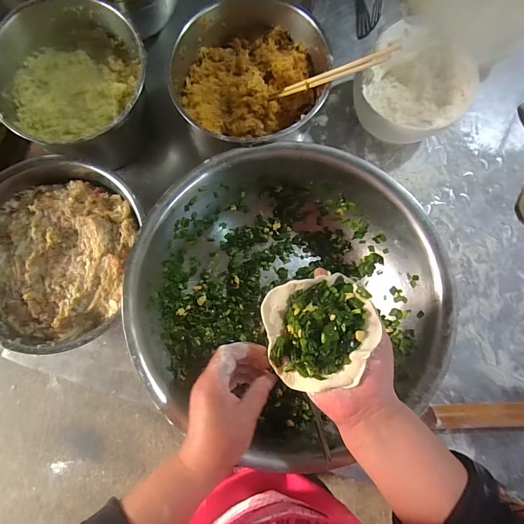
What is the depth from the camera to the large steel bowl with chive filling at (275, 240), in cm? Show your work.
Edge pixels: (121, 307), (454, 307)
Actual span across the line of sight ≈ 45.2 cm
Span in the image = 454 − 121 = 333 px
Focal length ≈ 330 px
Depth = focal length × actual span / span in the image = 330 × 45.2 / 333 = 44.8 cm
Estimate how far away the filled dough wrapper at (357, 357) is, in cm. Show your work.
Edge pixels: (263, 327), (383, 327)
Actual span across the line of sight ≈ 11.4 cm
Span in the image = 383 − 263 = 120 px
Depth = focal length × actual span / span in the image = 330 × 11.4 / 120 = 31.4 cm
